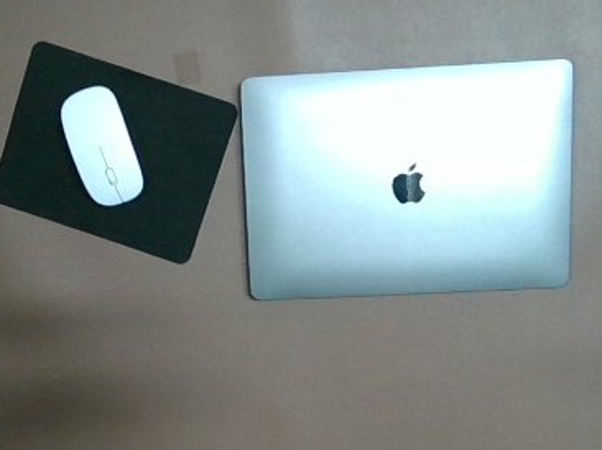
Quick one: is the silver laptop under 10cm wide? No.
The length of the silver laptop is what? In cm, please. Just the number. 30.0
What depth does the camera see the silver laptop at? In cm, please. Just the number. 59.7
